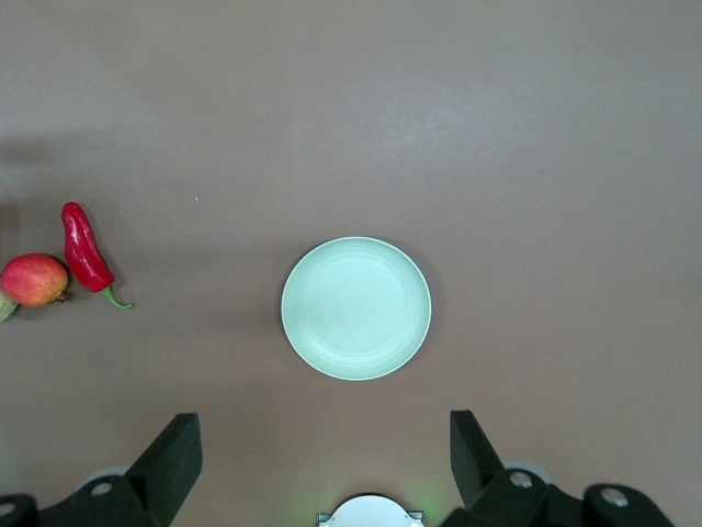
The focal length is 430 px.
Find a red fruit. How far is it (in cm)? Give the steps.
Position in the image: (35, 279)
Edge pixels: (19, 301), (49, 256)
Size in the image = sqrt((49 - 19)^2 + (301 - 256)^2) = 54 px
Actual size: about 7.6 cm
Distance = focal length * actual size / size in the image = 430 * 7.6 / 54 = 60.5 cm
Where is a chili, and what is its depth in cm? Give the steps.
Position in the image: (83, 258)
Edge pixels: (61, 209), (108, 300)
Size in the image = sqrt((108 - 61)^2 + (300 - 209)^2) = 102 px
Actual size: about 15.1 cm
Distance = focal length * actual size / size in the image = 430 * 15.1 / 102 = 63.7 cm
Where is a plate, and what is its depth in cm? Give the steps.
Position in the image: (357, 299)
Edge pixels: (281, 309), (430, 309)
Size in the image = 430 - 281 = 149 px
Actual size: about 22.5 cm
Distance = focal length * actual size / size in the image = 430 * 22.5 / 149 = 64.9 cm
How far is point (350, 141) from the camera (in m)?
0.611
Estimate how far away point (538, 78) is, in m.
0.588
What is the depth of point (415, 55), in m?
0.585
